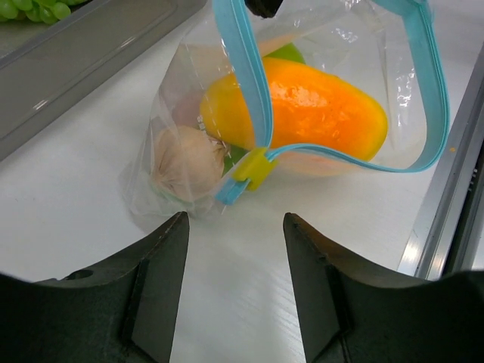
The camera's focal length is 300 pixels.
Question: In camera terms, the target is the bag at (x=325, y=88): what left/right, up/down and forward/back move should the mango at (x=320, y=110) make to get there? In inches, please. Count right and down and forward as positive.
Answer: (0.2, -0.5, 0.1)

Question: Look at the light blue zipper at (x=232, y=20): is the mango at (x=320, y=110) to its left or its right in the photo?
Answer: right

Question: Which way, closer to the camera or farther from it, must the mango at (x=320, y=110) be carried to arrive at the light blue zipper at (x=232, y=20)?
Answer: closer

Question: Tell me whether the mango at (x=320, y=110) needs to go down or up in the image to reach the light blue zipper at (x=232, y=20).
Answer: up

